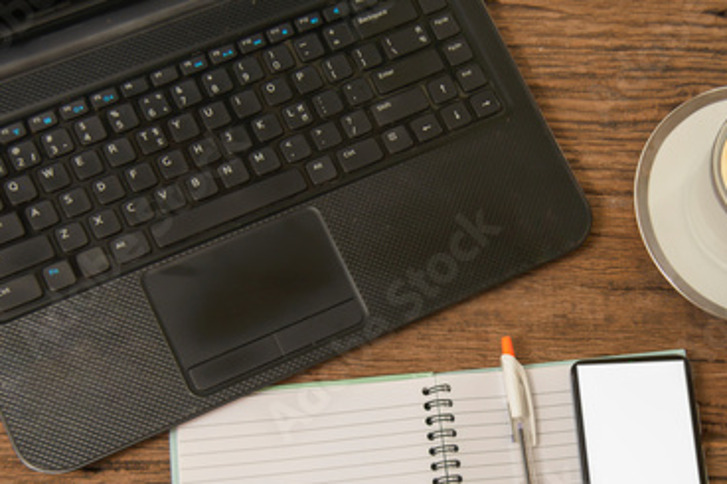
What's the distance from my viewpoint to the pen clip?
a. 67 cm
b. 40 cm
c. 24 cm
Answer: a
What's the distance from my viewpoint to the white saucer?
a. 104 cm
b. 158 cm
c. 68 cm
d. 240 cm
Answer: c
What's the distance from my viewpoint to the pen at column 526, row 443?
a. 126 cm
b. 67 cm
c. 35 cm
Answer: b
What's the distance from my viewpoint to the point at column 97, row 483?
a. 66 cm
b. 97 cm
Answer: a
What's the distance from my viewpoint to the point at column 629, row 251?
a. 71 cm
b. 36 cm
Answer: a
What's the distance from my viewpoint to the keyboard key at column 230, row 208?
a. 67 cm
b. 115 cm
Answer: a
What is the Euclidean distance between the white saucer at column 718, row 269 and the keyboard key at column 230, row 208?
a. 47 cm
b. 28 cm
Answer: b
